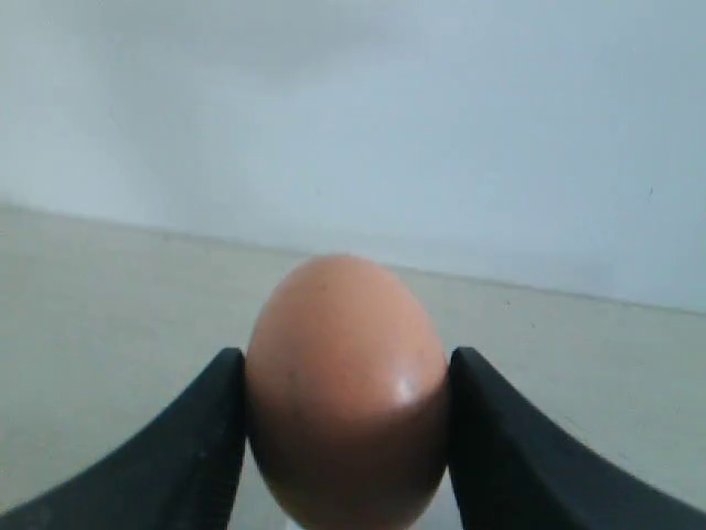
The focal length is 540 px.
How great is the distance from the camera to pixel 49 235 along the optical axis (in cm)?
51.0

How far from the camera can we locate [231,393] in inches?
3.90

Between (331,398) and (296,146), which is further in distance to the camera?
(296,146)

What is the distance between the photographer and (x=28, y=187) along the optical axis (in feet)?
1.720

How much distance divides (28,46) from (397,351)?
429 mm

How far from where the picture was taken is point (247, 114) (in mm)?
395

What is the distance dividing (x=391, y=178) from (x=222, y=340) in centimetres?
17.4

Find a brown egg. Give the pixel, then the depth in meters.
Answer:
(348, 399), 0.094 meters

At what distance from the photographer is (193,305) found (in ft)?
1.427

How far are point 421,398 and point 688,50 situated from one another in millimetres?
283

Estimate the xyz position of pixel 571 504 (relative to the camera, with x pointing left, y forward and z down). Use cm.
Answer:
(-2.7, 6.7, 3.2)

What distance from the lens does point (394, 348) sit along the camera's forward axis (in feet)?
0.323

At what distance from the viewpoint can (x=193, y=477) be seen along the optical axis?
0.078 m

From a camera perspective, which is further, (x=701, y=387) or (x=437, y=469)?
(x=701, y=387)

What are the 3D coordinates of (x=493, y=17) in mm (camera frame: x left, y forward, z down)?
(-79, 303, -125)

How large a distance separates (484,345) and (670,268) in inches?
5.53

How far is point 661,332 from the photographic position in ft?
1.261

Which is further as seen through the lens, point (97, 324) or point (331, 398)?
point (97, 324)
